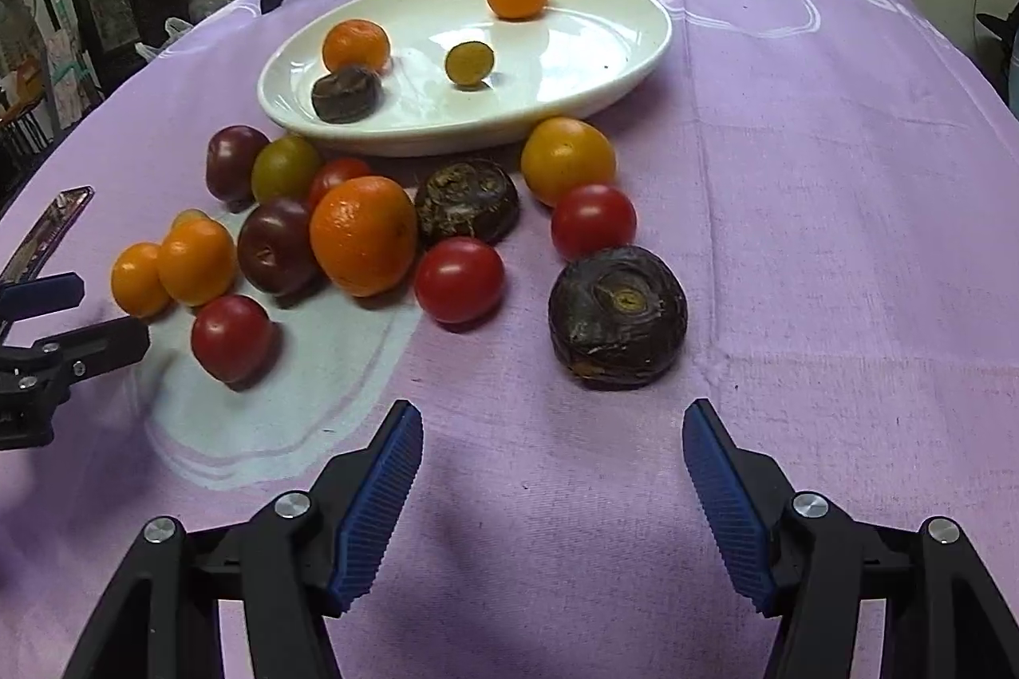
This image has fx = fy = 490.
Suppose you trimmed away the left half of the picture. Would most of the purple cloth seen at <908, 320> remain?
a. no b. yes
b
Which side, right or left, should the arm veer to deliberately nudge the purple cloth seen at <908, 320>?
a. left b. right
b
